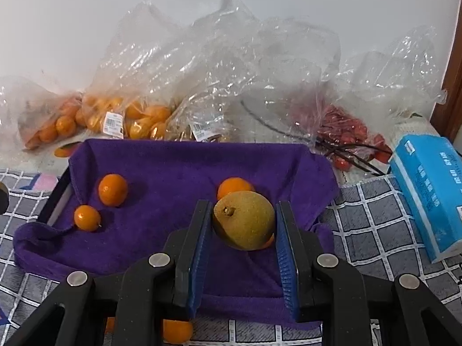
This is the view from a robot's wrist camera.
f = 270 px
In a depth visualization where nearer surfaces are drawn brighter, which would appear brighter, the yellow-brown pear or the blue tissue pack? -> the yellow-brown pear
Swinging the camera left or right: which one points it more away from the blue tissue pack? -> left
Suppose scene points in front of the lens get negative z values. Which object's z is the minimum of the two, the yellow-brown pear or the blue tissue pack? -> the blue tissue pack
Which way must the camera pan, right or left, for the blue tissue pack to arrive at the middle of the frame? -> right
